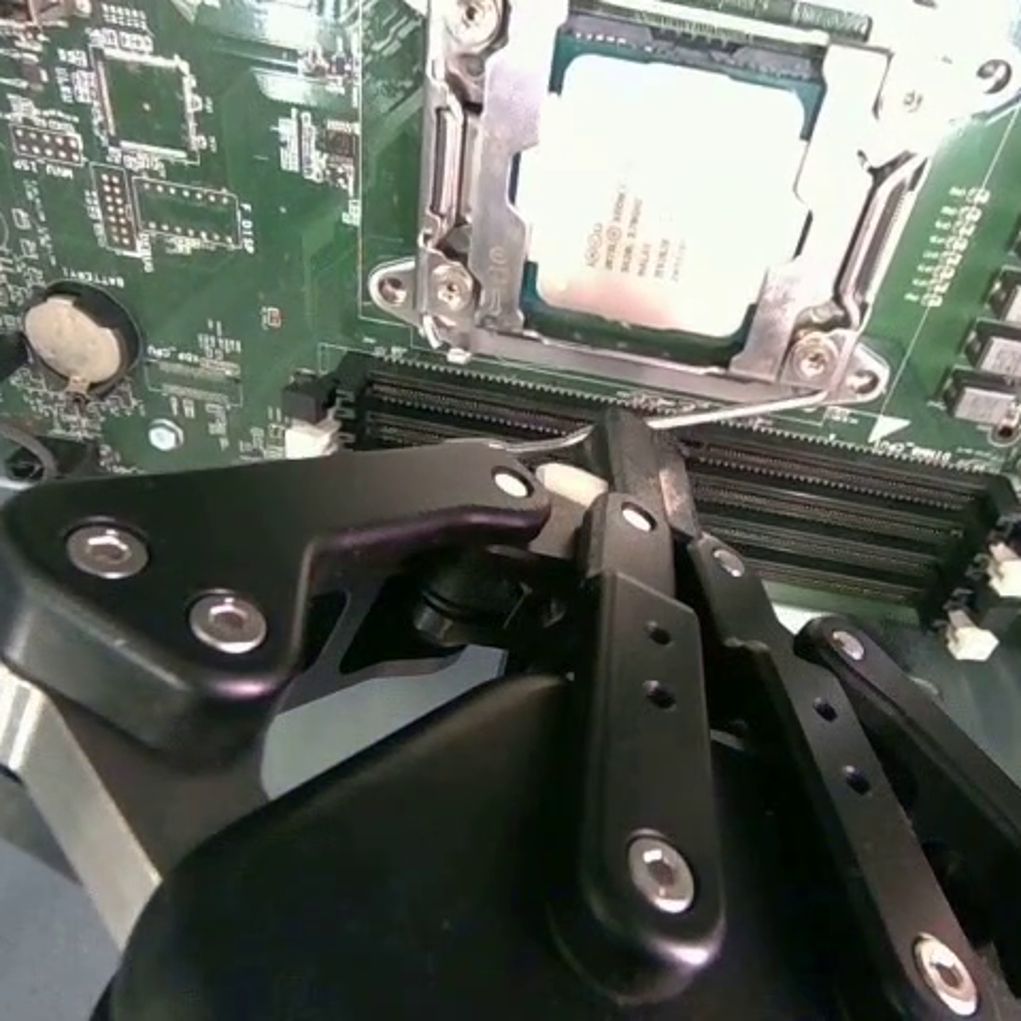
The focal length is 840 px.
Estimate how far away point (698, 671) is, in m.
0.09
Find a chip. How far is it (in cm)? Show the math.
Position in the image: (643, 243)
Edge pixels: (519, 173), (804, 220)
Size in pixels = √((804 − 519)² + (220 − 173)²) = 289 px
Physical size ≈ 5.0 cm
Distance = focal length × physical size / size in pixels = 840 × 5.0 / 289 = 14.5 cm
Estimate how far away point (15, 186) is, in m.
0.16
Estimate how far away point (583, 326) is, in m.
0.16
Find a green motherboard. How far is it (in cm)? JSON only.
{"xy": [203, 160], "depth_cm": 15.6}
